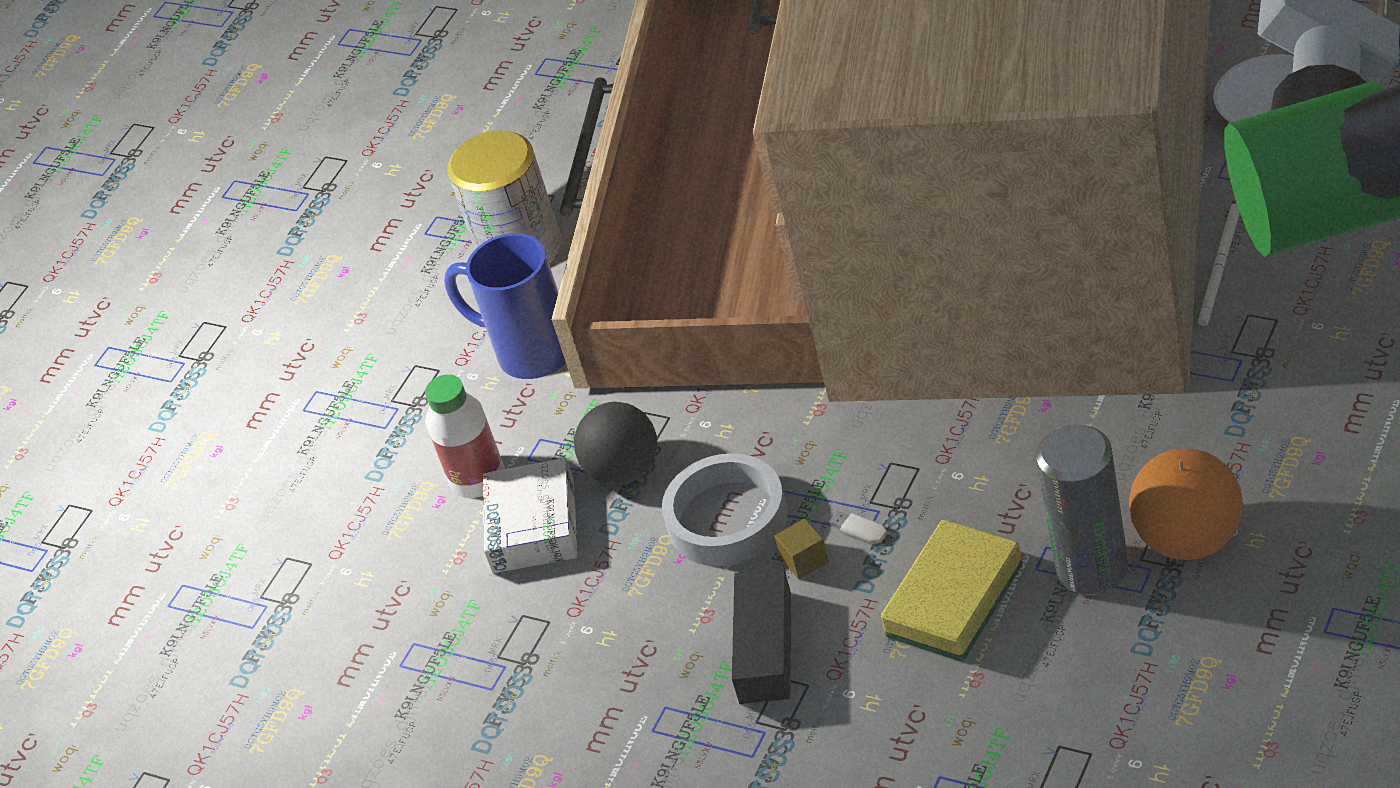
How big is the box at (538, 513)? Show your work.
Physical size ≈ 7.2 cm
Endpoints: (484, 523), (574, 507)
Size in the image = √((574 − 484)² + (523 − 507)²) = 91 px
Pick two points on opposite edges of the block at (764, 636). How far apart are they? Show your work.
Physical size ≈ 4.2 cm
Endpoints: (733, 636), (790, 636)
Size in the image = 790 − 733 = 57 px
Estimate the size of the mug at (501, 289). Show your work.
Physical size ≈ 11.9 cm
Endpoints: (485, 241), (531, 378)
Size in the image = √((531 − 485)² + (378 − 241)²) = 145 px
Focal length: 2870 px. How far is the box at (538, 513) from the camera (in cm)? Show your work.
Depth = focal length × physical size ÷ size in the image = 2870 × 7.2 ÷ 91 = 227.1 cm
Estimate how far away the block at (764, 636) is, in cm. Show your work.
Depth = focal length × physical size ÷ size in the image = 2870 × 4.2 ÷ 57 = 211.5 cm
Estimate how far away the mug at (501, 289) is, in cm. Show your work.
Depth = focal length × physical size ÷ size in the image = 2870 × 11.9 ÷ 145 = 235.5 cm
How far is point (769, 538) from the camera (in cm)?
218.0
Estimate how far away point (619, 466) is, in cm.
222.0
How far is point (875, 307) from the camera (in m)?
2.191
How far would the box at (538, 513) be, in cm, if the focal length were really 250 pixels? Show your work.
Depth = focal length × physical size ÷ size in the image = 250 × 7.2 ÷ 91 = 19.8 cm
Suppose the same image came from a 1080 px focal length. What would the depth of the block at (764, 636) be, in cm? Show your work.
Depth = focal length × physical size ÷ size in the image = 1080 × 4.2 ÷ 57 = 79.6 cm
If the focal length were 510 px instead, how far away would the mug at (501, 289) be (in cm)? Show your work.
Depth = focal length × physical size ÷ size in the image = 510 × 11.9 ÷ 145 = 41.9 cm
